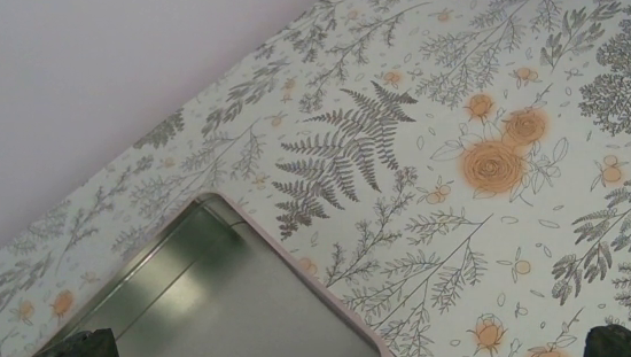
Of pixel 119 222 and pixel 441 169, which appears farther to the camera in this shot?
pixel 119 222

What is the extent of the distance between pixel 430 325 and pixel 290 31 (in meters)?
0.317

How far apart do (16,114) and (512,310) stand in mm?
414

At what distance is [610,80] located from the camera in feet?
1.163

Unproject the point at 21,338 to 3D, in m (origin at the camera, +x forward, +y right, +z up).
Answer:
(0.411, -0.238, -0.129)

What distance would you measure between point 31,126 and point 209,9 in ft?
0.613

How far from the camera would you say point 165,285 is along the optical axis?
379 mm

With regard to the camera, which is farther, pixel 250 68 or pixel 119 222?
pixel 250 68

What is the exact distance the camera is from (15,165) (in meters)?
0.449

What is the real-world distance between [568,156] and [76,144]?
0.420m

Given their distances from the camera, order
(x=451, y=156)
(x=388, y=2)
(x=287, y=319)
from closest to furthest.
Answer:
(x=287, y=319) < (x=451, y=156) < (x=388, y=2)

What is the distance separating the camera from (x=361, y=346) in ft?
1.045

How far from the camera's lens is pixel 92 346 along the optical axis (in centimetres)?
8.8

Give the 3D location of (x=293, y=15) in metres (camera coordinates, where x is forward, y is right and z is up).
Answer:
(0.518, -0.023, 0.170)

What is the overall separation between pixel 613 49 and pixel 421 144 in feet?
0.536

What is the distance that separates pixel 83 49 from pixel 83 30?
0.056 ft

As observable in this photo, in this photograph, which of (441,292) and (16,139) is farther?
(16,139)

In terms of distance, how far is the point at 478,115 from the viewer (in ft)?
1.235

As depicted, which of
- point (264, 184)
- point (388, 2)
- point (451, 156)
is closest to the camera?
point (451, 156)

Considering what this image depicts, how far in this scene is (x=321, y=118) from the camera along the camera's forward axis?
426 mm

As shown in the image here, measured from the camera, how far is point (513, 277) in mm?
309

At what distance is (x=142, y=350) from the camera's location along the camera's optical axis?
368mm

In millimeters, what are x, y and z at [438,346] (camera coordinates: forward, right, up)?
(303, 76, -103)
